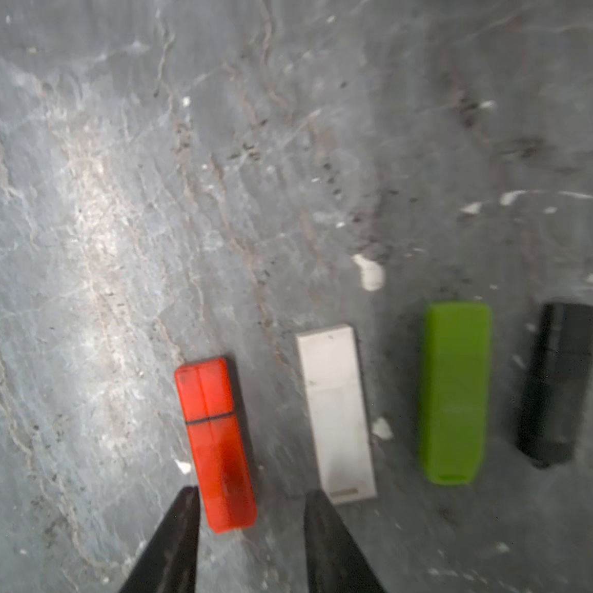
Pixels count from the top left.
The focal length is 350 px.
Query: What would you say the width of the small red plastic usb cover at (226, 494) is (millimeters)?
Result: 16 millimeters
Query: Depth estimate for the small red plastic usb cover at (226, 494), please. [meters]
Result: 0.115 meters
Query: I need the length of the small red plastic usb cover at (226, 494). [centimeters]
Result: 5.5 centimeters
